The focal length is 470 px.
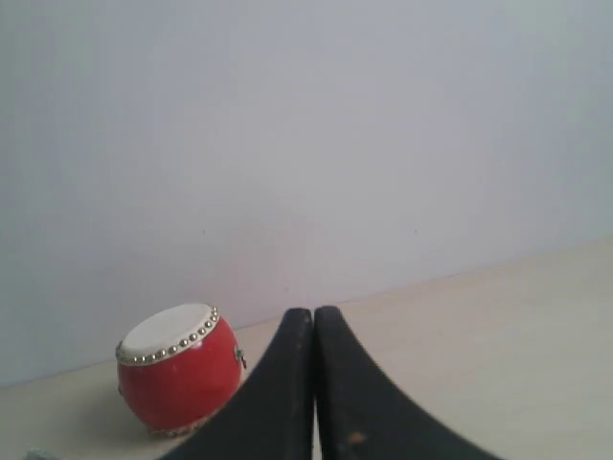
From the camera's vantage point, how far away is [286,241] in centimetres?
70.0

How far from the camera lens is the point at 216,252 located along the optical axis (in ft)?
2.33

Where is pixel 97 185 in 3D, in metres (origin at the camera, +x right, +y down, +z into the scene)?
(-0.301, -0.038, 0.688)

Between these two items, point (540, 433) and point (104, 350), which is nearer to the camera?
point (540, 433)

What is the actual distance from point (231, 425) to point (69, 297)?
769 mm

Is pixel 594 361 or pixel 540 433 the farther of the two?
pixel 594 361

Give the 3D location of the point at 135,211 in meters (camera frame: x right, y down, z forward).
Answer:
(-0.249, 0.000, 0.697)

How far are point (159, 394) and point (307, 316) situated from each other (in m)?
0.46

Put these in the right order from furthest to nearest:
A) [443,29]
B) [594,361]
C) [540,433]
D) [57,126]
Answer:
[57,126] > [443,29] > [594,361] > [540,433]

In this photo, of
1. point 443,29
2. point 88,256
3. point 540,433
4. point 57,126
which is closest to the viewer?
point 540,433

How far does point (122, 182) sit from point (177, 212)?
89 mm

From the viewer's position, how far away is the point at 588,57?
0.61 metres

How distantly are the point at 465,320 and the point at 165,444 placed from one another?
1.228 feet

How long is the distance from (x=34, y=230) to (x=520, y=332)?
678mm

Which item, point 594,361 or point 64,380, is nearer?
point 594,361

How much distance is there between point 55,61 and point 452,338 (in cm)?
62.1

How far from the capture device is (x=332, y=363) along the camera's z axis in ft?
0.29

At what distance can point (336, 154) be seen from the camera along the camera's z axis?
658mm

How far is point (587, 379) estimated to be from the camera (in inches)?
17.17

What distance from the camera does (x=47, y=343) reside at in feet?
2.52

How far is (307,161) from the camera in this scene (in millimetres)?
663

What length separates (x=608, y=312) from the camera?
518mm

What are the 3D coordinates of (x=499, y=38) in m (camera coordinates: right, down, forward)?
(0.247, -0.220, 0.606)
